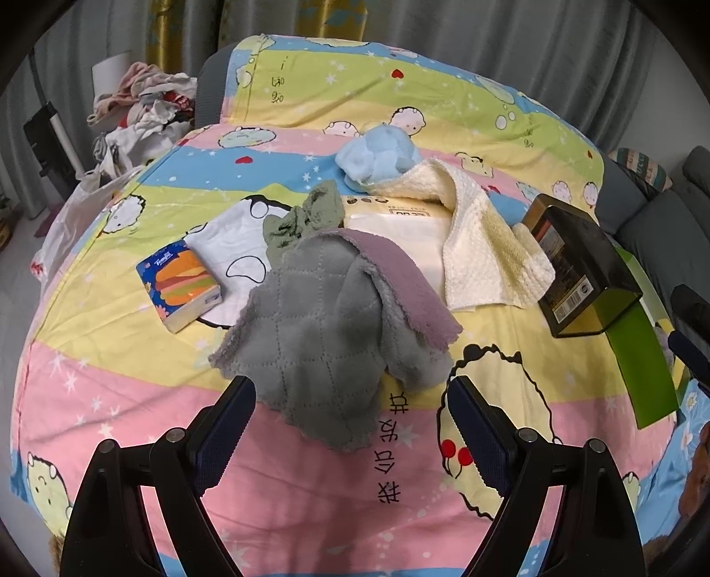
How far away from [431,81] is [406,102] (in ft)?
0.254

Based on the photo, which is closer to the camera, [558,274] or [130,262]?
[130,262]

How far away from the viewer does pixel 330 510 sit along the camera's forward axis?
12.2 centimetres

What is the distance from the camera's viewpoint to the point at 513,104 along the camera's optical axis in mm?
423

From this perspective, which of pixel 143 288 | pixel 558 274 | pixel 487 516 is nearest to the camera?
pixel 487 516

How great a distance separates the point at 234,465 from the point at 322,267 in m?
0.140

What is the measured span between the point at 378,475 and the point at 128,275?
0.259 metres

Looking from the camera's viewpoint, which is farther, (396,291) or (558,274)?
(558,274)

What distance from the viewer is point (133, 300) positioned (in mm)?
177

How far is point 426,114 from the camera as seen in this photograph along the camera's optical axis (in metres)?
0.431

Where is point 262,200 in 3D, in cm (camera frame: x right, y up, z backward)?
(-9.6, 11.0, -26.7)

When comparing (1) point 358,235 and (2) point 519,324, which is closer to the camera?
(1) point 358,235

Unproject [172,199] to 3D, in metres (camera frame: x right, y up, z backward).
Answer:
(-0.212, 0.122, -0.254)

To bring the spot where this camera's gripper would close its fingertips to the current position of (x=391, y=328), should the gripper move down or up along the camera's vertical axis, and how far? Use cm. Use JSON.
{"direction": "up", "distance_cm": 2.0}

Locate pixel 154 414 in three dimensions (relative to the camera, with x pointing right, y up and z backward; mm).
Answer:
(-130, -73, -134)

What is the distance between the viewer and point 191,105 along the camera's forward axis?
0.406m

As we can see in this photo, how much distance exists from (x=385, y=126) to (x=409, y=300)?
0.241 metres

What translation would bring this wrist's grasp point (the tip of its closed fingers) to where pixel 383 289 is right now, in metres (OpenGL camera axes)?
(0.018, 0.043, -0.026)

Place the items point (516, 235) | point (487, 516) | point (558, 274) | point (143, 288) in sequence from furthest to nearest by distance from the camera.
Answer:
point (516, 235) → point (558, 274) → point (143, 288) → point (487, 516)

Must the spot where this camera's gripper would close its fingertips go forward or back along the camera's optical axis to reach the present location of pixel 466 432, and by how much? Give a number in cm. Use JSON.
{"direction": "back", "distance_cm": 4.4}

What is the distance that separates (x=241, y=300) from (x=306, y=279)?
0.061 meters

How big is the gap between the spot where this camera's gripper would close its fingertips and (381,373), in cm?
5.0

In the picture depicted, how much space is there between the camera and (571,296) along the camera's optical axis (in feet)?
0.671

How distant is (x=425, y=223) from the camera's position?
210 mm

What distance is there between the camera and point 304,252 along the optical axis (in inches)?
7.05

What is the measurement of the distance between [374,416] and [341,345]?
5.3cm

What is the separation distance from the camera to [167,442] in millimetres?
61
